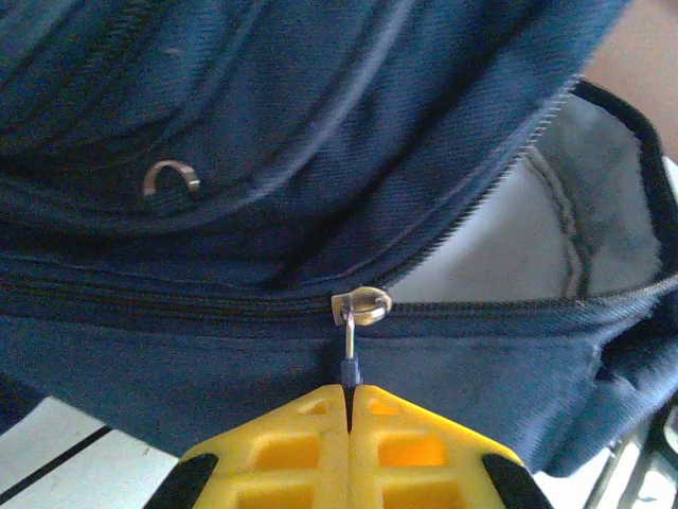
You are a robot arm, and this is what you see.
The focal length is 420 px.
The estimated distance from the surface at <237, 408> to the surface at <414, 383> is five centimetres.
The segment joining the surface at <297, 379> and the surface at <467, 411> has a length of five centimetres.
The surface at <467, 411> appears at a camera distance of twelve centimetres.
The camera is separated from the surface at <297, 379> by eleven centimetres.
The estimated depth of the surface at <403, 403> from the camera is eight centimetres.
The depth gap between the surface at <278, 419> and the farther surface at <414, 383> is four centimetres.
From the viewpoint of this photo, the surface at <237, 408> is eleven centimetres away.
